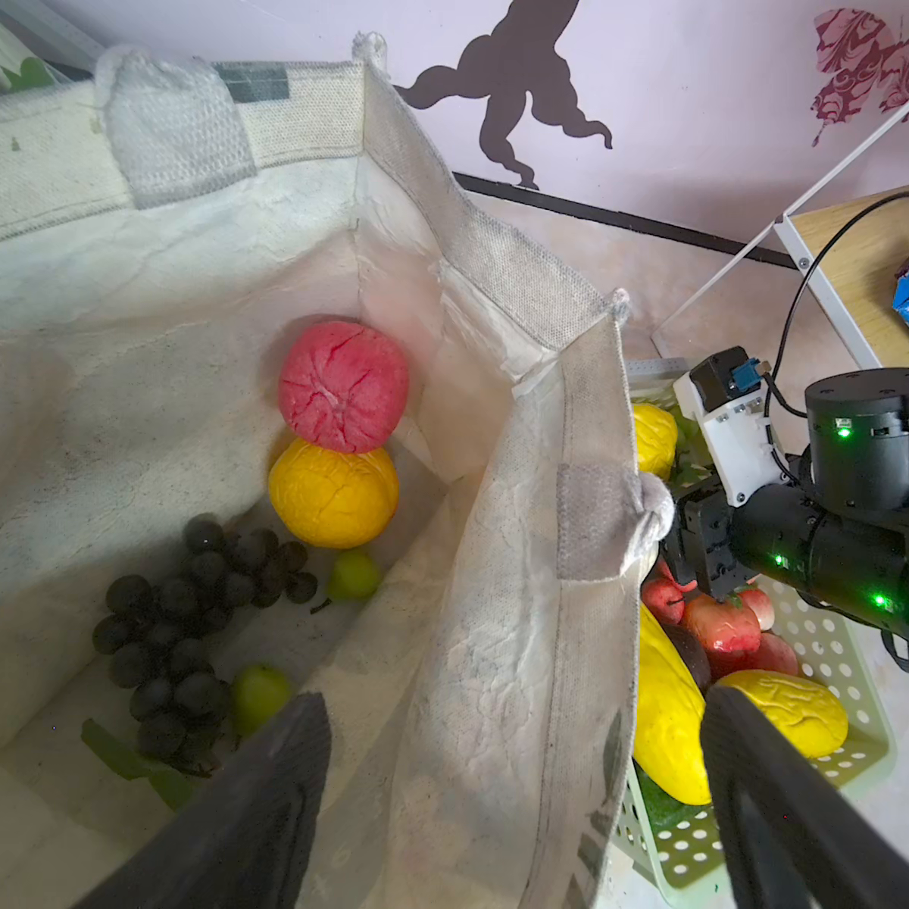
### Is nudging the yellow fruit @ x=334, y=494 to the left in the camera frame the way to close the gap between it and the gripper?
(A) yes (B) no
(B) no

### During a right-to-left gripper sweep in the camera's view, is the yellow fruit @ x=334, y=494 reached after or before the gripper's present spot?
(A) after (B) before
(A) after

